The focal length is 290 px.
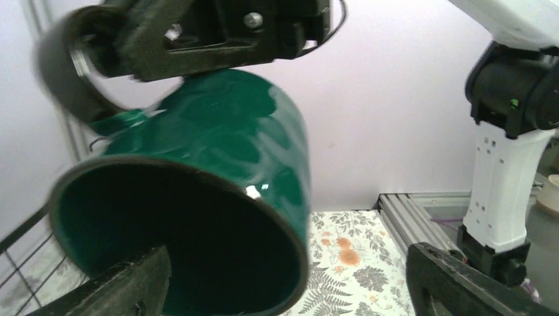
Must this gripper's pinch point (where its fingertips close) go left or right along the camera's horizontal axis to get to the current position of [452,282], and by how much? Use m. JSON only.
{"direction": "right", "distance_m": 0.038}

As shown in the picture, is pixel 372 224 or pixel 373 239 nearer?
pixel 373 239

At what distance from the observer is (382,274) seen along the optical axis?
537mm

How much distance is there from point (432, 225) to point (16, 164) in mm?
835

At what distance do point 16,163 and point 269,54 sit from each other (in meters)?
0.55

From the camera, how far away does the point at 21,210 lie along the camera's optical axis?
19.14 inches

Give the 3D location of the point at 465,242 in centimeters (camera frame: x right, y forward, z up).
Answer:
(29.3, 44.8, -13.5)

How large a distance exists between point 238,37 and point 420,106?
643 millimetres

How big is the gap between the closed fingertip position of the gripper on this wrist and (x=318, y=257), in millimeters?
507

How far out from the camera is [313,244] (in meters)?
0.60

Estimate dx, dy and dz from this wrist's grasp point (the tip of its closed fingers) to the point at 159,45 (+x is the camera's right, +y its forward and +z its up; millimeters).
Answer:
(-49, 14, 77)

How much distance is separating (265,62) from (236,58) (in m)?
0.02

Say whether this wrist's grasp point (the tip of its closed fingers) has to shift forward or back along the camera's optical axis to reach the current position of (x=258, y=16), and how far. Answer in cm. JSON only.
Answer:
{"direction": "forward", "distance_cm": 4.5}

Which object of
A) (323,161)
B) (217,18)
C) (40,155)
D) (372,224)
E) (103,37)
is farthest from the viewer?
(323,161)

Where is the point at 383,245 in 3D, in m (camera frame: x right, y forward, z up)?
(0.220, 0.606, -0.188)

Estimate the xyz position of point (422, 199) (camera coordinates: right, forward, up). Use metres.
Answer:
(0.383, 0.764, -0.113)

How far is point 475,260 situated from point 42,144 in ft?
2.56

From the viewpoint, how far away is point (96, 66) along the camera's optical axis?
10.2 centimetres

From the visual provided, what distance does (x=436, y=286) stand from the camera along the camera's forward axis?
71 millimetres

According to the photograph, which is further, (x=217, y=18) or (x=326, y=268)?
(x=326, y=268)

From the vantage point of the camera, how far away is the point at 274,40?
151mm

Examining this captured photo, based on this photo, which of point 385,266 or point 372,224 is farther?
point 372,224

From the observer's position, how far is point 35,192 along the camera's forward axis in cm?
52.0

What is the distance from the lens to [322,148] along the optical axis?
696mm

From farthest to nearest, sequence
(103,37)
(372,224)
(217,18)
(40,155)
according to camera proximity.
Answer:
(372,224) → (40,155) → (217,18) → (103,37)

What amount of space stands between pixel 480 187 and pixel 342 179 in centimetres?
37.3

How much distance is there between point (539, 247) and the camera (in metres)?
0.61
